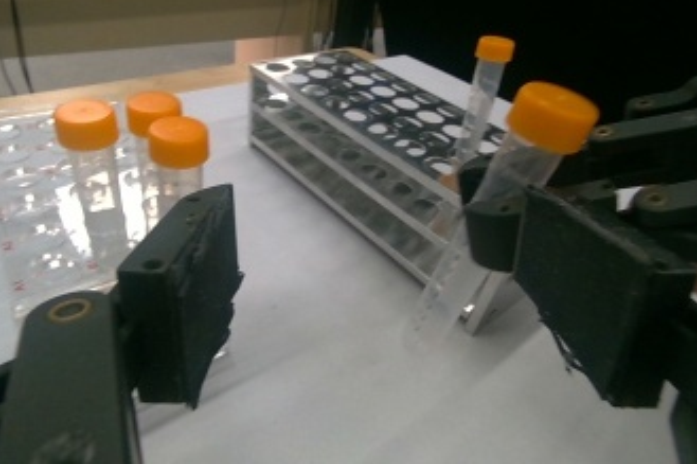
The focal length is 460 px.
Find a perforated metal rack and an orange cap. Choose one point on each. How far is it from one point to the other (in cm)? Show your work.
Perforated metal rack: pixel (356, 130), depth ≈ 28.8 cm
Orange cap: pixel (553, 115), depth ≈ 11.3 cm
Difference in the image plane ≈ 4.6 cm
Depth difference = 28.8 - 11.3 = 17.5 cm
Total distance = √(difference in the image plane² + depth difference²) = √(4.6² + 17.5²) = 18.1 cm
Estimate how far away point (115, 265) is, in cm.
17.5
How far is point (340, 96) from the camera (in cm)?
32.7
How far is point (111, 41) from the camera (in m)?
1.453
